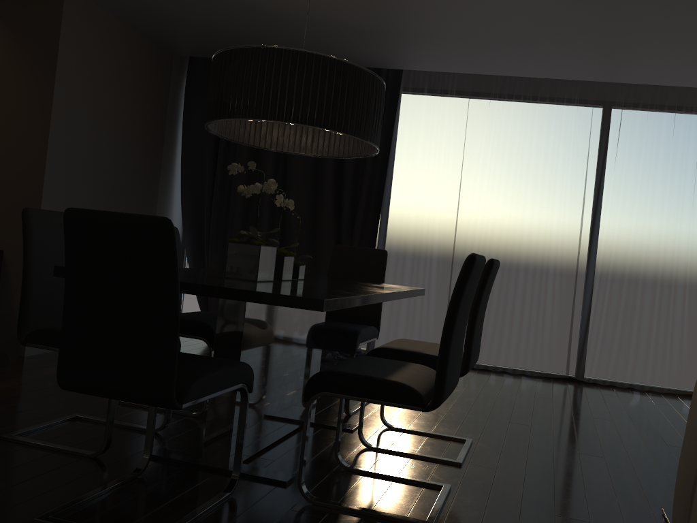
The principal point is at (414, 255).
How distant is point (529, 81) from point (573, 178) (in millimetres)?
969

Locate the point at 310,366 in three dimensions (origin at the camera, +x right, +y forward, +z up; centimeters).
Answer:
(-54, 310, -58)

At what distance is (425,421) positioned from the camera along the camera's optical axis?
3.44m

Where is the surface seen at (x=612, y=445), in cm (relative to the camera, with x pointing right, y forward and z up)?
(111, 336, -107)

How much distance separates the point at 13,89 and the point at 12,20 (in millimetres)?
481

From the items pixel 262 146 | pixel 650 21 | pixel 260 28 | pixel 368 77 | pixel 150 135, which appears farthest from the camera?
pixel 150 135

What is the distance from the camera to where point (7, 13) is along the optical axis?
13.5 ft

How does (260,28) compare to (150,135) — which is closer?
(260,28)

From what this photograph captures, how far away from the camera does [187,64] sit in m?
5.57

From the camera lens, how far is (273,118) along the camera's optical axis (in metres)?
2.42

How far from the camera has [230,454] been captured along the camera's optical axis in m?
2.37

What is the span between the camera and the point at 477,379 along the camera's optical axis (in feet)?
16.1

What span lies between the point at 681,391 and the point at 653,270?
1063 millimetres

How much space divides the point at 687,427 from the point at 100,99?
444 centimetres

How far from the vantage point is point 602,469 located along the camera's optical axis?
2.92 metres

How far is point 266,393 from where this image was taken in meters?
2.63

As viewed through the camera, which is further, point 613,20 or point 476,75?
point 476,75

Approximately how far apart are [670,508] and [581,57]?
10.1ft

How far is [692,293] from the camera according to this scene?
5156mm

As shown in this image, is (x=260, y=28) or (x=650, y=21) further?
(x=260, y=28)

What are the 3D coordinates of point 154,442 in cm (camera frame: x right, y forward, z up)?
(-114, 263, -82)

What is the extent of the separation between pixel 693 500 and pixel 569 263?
4019 mm

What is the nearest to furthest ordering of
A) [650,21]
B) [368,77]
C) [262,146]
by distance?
[368,77]
[262,146]
[650,21]
